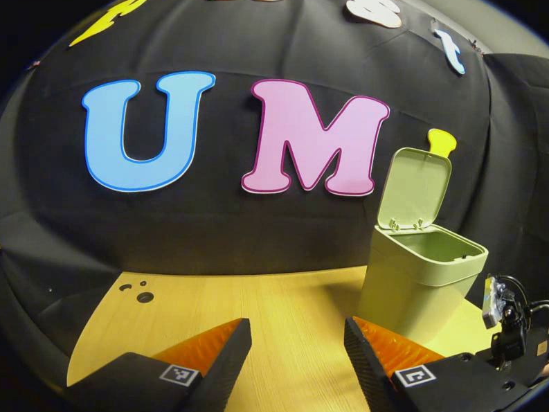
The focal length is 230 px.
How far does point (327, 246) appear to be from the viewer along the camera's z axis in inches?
24.60

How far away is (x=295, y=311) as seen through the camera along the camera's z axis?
0.50 metres

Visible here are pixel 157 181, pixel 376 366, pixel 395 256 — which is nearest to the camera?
pixel 376 366

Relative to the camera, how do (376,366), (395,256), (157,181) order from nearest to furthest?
(376,366)
(395,256)
(157,181)

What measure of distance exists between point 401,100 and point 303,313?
71.4cm

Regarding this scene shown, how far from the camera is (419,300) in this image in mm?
279

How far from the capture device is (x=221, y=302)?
0.52m

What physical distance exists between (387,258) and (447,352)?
34.4cm

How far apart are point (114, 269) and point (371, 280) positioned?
0.73 meters

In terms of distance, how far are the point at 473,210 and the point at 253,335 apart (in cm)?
105.5

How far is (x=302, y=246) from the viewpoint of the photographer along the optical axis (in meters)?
0.61

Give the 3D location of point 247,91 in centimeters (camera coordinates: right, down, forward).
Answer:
(-6.4, -28.3, 42.1)

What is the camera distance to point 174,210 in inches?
19.42

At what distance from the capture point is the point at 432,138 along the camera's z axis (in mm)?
556

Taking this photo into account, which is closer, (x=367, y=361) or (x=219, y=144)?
(x=367, y=361)

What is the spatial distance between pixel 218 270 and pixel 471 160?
3.522 ft

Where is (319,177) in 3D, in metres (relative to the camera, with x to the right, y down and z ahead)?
(0.108, -0.079, 0.526)

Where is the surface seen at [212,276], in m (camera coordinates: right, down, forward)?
(-0.192, 0.240, 0.627)

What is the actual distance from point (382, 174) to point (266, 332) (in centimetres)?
54.5

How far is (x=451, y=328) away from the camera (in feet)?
1.18

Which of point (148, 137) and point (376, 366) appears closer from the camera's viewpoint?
point (376, 366)

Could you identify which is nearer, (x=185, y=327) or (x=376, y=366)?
(x=376, y=366)

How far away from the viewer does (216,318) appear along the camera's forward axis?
45.9 cm
